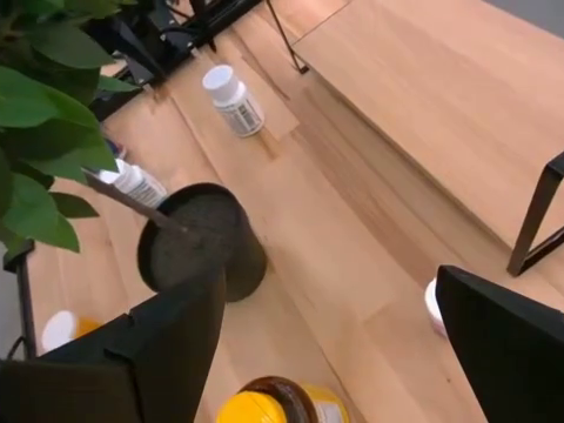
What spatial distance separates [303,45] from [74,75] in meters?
0.396

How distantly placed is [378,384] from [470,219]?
7.28 inches

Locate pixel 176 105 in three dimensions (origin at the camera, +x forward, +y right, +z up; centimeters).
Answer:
(65.5, -17.7, 18.0)

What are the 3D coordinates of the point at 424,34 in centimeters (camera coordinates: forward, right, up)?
(45.1, 17.2, 21.3)

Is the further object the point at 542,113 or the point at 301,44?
the point at 301,44

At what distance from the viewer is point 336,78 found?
0.474 meters

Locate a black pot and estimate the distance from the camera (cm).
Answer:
(197, 240), 38.9 cm

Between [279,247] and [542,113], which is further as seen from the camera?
[279,247]

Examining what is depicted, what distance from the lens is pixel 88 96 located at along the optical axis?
0.652 ft

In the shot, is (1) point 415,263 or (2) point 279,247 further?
(2) point 279,247

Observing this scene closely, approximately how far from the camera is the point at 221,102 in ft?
1.632

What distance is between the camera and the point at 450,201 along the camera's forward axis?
1.288ft

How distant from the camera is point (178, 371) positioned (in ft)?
0.250

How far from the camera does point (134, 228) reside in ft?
1.829

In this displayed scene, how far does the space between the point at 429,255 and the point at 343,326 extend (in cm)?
11.1

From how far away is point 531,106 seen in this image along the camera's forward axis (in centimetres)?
35.7

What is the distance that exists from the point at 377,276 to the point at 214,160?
295 mm

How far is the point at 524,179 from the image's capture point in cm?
32.8
